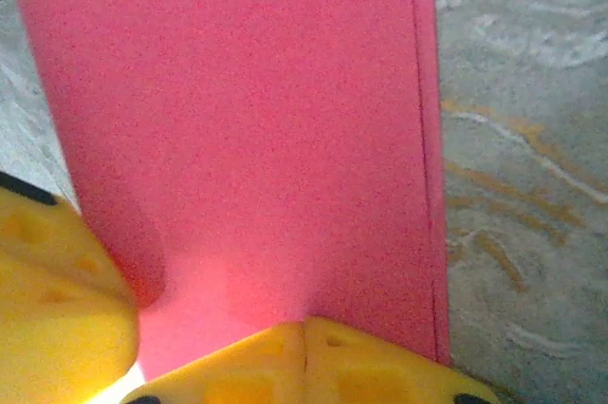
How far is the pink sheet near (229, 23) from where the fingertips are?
The fingertips are 0.062 m from the pink sheet.
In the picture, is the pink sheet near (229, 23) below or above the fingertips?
The pink sheet near (229, 23) appears above the fingertips in the picture.
